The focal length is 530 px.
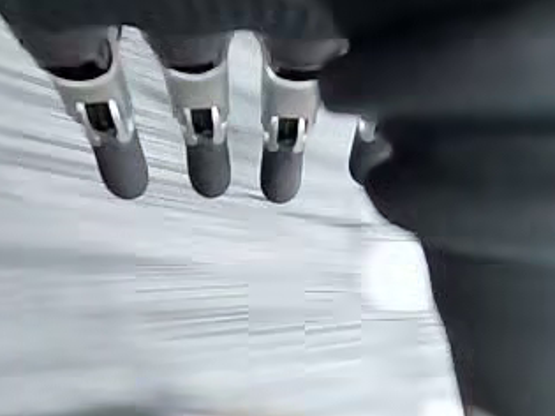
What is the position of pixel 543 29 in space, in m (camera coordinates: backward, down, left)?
(-0.049, -0.016, -0.023)

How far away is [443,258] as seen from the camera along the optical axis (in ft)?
0.226

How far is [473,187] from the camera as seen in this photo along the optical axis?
5.8 centimetres

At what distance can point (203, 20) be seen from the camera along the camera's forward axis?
8.0cm

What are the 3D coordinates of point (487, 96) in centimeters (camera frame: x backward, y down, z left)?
(-5.3, -1.1, -2.0)

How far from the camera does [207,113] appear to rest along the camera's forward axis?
0.502 feet

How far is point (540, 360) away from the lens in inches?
2.57

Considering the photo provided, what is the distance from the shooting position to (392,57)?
0.058 meters

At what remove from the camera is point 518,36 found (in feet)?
0.164

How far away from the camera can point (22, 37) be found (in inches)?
3.80

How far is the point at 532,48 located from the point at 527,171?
12 mm

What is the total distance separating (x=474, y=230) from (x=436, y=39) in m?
0.021

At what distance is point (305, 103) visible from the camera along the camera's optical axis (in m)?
0.143

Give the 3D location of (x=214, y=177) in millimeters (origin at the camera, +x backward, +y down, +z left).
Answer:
(-176, -10, 21)
